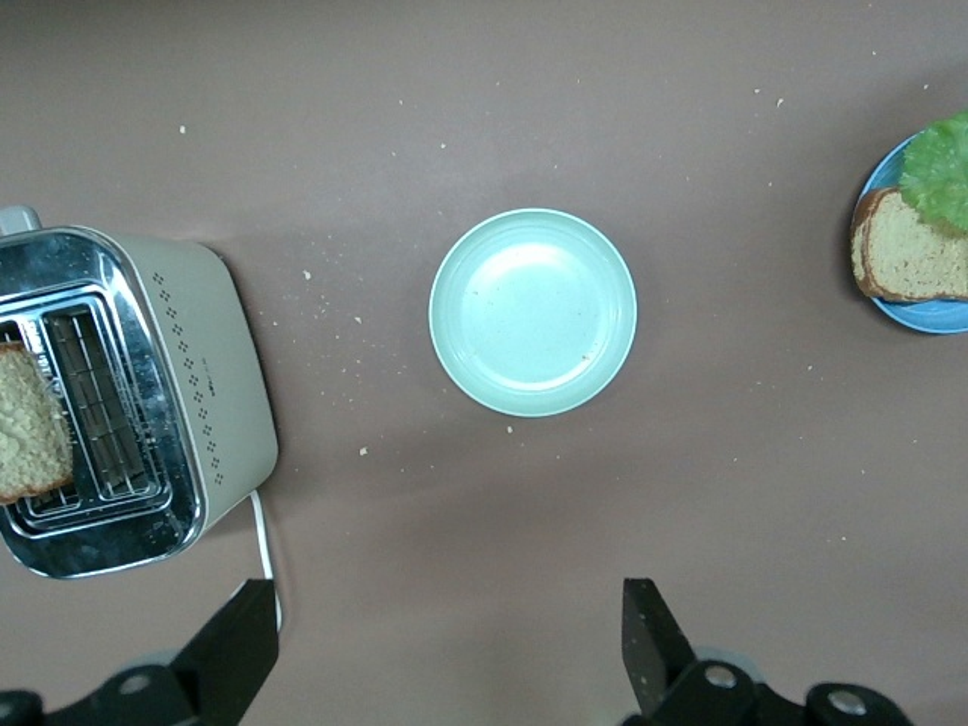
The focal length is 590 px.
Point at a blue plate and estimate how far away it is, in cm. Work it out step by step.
Pixel: (533, 295)
Edge pixels: (533, 209), (533, 416)
Span in pixels = 416 - 209 = 207 px
Real span ≈ 19.9 cm
Depth = focal length * real span / span in pixels = 590 * 19.9 / 207 = 56.7 cm
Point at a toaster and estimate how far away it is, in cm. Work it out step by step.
Pixel: (132, 324)
Edge pixels: (139, 236), (139, 564)
Span in pixels = 564 - 236 = 328 px
Real span ≈ 24.2 cm
Depth = focal length * real span / span in pixels = 590 * 24.2 / 328 = 43.5 cm
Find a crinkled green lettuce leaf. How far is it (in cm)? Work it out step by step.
Pixel: (935, 155)
Edge pixels: (933, 123), (933, 221)
Span in pixels = 221 - 123 = 98 px
Real span ≈ 9.0 cm
Depth = focal length * real span / span in pixels = 590 * 9.0 / 98 = 54.2 cm
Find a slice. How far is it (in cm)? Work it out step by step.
Pixel: (35, 442)
Edge pixels: (36, 366), (36, 493)
Span in pixels = 493 - 366 = 127 px
Real span ≈ 8.9 cm
Depth = focal length * real span / span in pixels = 590 * 8.9 / 127 = 41.3 cm
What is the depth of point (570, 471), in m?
0.605
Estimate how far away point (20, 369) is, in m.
0.406
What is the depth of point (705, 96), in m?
0.554
